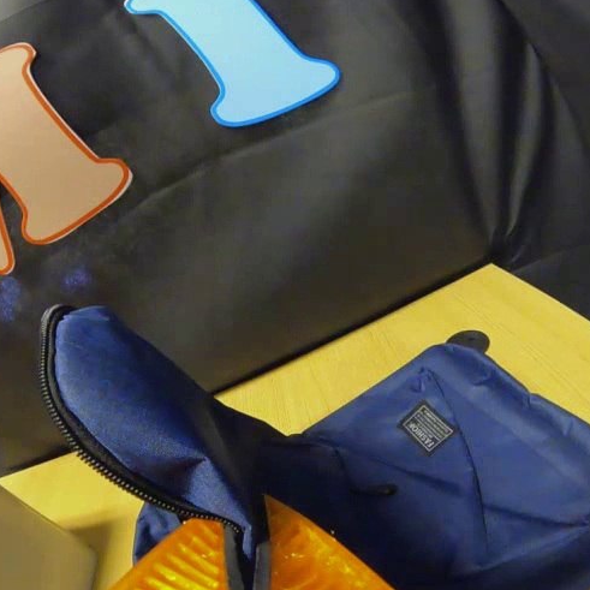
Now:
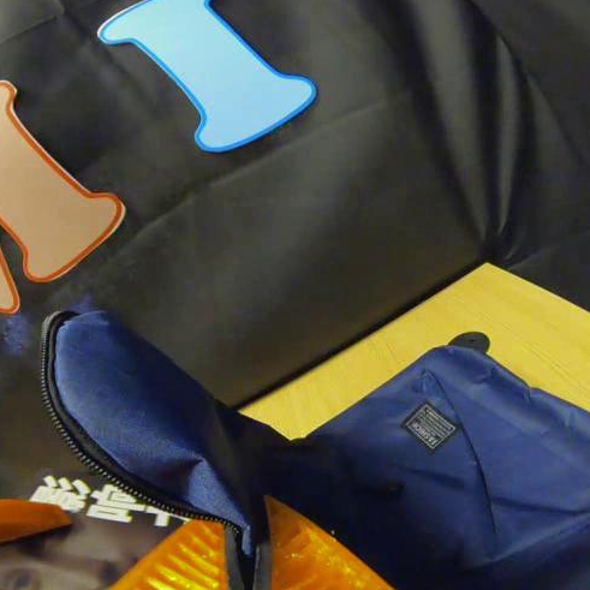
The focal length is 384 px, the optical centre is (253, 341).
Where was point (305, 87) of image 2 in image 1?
[329, 71]
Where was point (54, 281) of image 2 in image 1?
[52, 244]
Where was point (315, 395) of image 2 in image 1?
[308, 382]
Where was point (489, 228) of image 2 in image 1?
[498, 230]
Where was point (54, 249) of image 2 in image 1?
[55, 211]
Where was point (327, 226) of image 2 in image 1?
[336, 211]
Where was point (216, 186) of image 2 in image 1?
[228, 161]
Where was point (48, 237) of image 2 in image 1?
[50, 199]
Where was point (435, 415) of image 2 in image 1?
[433, 416]
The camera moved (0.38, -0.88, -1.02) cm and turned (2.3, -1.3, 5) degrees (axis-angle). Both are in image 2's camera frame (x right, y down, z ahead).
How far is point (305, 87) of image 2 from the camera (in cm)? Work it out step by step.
Match in image 1: (329, 71)
Lens distortion: too large to triangulate
Depth by eye ~ 34.3 cm
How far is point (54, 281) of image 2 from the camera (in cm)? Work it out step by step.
Match in image 1: (52, 244)
Lens distortion: too large to triangulate
Depth by eye ~ 41.0 cm
